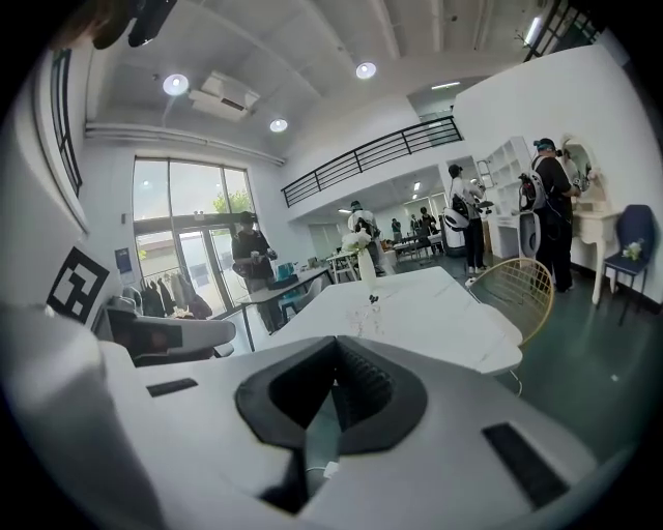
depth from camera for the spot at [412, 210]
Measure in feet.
17.9
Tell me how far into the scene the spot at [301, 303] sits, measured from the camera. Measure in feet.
4.3
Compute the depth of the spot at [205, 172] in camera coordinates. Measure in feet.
11.0
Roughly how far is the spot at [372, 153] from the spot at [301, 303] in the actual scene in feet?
14.7
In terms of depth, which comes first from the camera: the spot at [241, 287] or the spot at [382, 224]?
spot at [241, 287]
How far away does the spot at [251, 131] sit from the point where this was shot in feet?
13.2
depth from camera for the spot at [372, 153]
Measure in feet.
12.7
